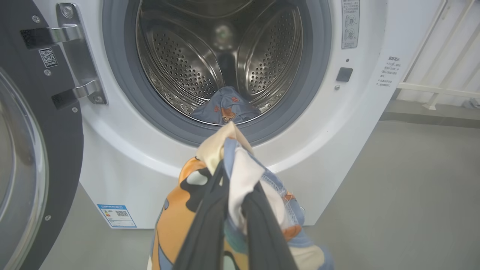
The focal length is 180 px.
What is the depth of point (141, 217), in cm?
43.3
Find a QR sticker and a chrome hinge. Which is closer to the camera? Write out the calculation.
QR sticker: pixel (48, 57), depth ≈ 18.3 cm
Chrome hinge: pixel (74, 56), depth ≈ 22.5 cm
Depths: 18.3 < 22.5
Closer: QR sticker
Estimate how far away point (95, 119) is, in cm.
29.0
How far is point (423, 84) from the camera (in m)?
1.17
